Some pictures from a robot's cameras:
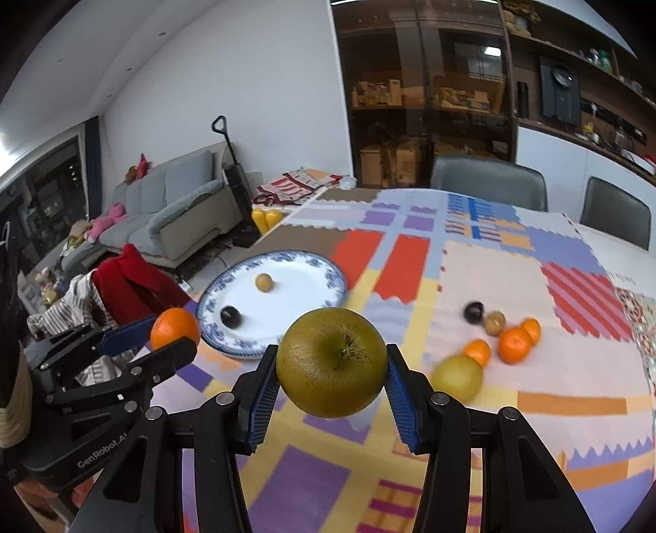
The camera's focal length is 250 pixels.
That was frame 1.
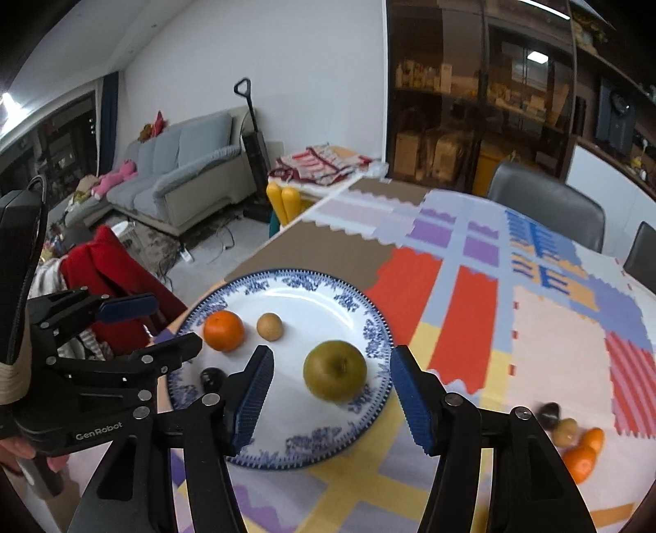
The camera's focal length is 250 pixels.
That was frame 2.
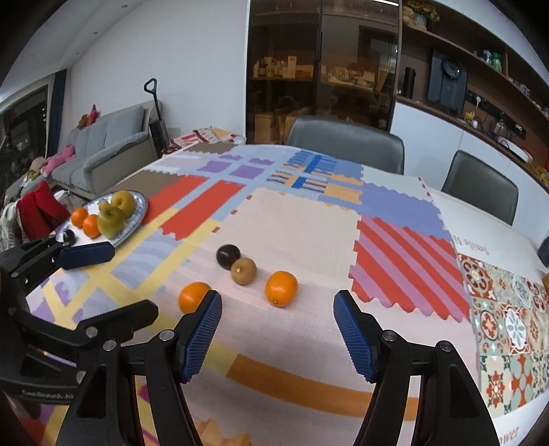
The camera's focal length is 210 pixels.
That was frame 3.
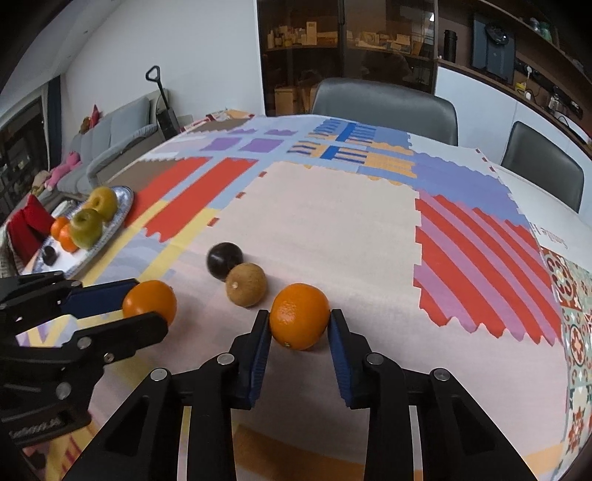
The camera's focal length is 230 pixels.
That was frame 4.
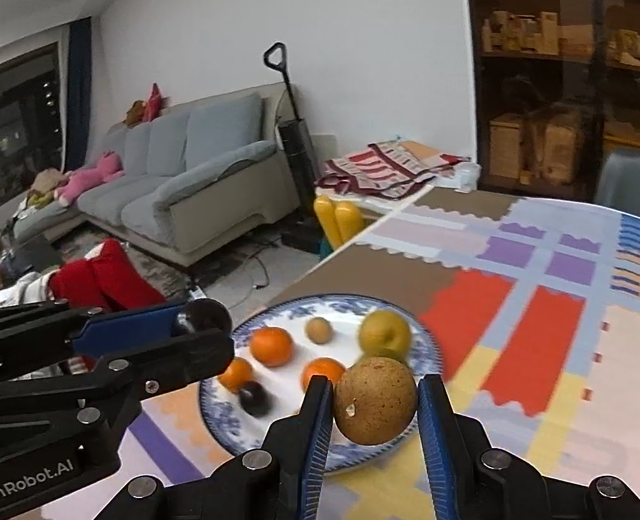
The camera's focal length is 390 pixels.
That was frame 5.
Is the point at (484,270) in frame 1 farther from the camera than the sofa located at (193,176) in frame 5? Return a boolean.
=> False
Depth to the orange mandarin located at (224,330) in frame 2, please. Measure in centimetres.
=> 20.8 cm.
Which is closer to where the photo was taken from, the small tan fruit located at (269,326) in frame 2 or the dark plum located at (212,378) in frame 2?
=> The dark plum.
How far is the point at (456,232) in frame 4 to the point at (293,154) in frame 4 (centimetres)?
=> 23.9 cm.
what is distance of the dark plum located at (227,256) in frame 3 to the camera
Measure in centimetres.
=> 22.4 cm.
